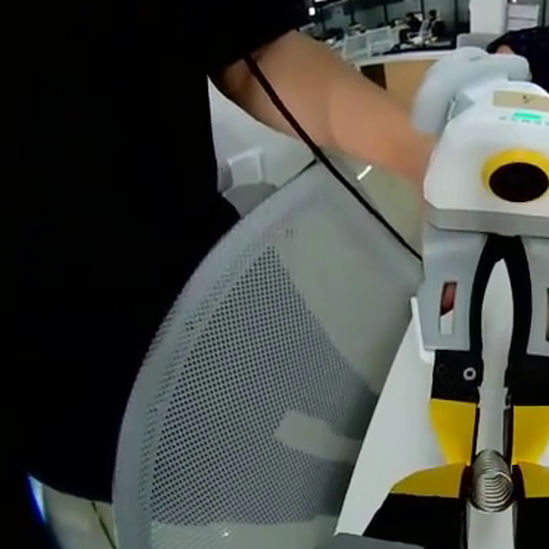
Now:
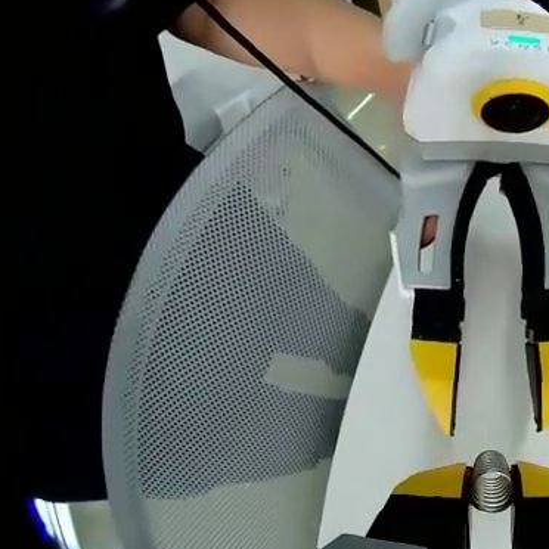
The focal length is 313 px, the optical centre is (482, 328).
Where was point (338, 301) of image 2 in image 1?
[348, 371]
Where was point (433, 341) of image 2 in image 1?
[454, 400]
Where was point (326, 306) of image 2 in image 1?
[337, 374]
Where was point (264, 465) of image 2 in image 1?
[271, 518]
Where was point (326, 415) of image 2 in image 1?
[334, 477]
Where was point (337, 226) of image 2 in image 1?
[350, 300]
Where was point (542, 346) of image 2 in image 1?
moved
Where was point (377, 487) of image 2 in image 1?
hidden
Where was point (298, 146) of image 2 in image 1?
[319, 221]
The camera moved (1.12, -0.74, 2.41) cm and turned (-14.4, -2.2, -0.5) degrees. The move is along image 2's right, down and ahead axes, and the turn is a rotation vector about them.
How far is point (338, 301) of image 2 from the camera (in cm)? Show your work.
Match in image 1: (348, 371)
Lens distortion: too large to triangulate
Estimated depth ≈ 24.0 cm
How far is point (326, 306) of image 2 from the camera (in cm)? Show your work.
Match in image 1: (337, 374)
Lens distortion: too large to triangulate
Estimated depth ≈ 23.1 cm
